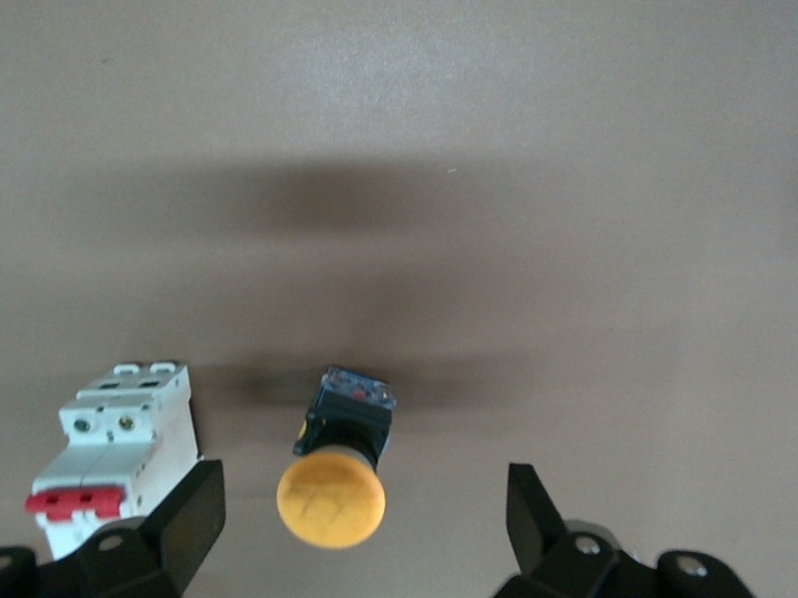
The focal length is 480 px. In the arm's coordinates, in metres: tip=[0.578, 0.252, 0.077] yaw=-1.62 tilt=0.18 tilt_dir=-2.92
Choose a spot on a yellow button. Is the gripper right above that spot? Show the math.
Yellow button: pixel (333, 480)
Going straight down, the gripper lands at: (370, 456)
Error right in the picture ≈ -0.013 m
Error up in the picture ≈ -0.004 m
Picture right, in the arm's axes = (cos(yaw), sin(yaw)) = (cos(-1.62), sin(-1.62)) = (-0.049, -0.999)
Picture up, in the arm's axes = (-sin(yaw), cos(yaw)) = (0.999, -0.049)
Move = error right · picture right + error up · picture up = -0.013 · (-0.049, -0.999) + (-0.004) · (0.999, -0.049) = (-0.003, 0.013) m
Target = tip + move = (0.578, 0.252) + (-0.003, 0.013) = (0.575, 0.265) m
Length of the move = √((-0.003)² + 0.013²) = 0.013 m
Lined up (within 0.02 m)? 0.013 < 0.02, so yes
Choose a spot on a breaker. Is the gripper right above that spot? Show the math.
Breaker: pixel (112, 454)
Going straight down, the gripper lands at: (370, 456)
Error right in the picture ≈ -0.103 m
Error up in the picture ≈ -0.008 m
Picture right, in the arm's axes = (cos(yaw), sin(yaw)) = (cos(-1.62), sin(-1.62)) = (-0.049, -0.999)
Picture up, in the arm's axes = (-sin(yaw), cos(yaw)) = (0.999, -0.049)
Move = error right · picture right + error up · picture up = -0.103 · (-0.049, -0.999) + (-0.008) · (0.999, -0.049) = (-0.003, 0.103) m
Target = tip + move = (0.578, 0.252) + (-0.003, 0.103) = (0.575, 0.355) m
Length of the move = √((-0.003)² + 0.103²) = 0.103 m
Lined up (within 0.02 m)? 0.103 ≥ 0.02, so no
